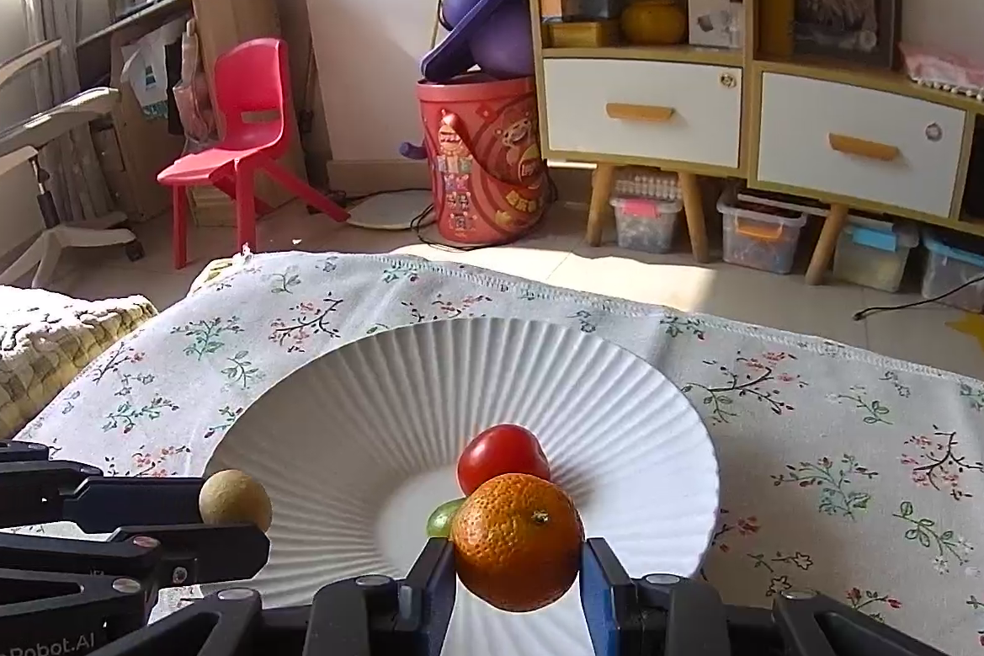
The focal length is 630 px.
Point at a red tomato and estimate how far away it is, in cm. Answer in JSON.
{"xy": [504, 448], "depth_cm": 24.7}
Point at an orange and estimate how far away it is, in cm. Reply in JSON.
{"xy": [518, 528], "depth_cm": 12.8}
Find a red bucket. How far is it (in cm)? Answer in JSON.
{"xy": [481, 125], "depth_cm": 112.7}
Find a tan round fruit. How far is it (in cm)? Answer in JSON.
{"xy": [228, 498], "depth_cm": 18.3}
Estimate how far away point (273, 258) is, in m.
0.463
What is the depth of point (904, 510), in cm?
25.0
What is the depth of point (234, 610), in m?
0.081
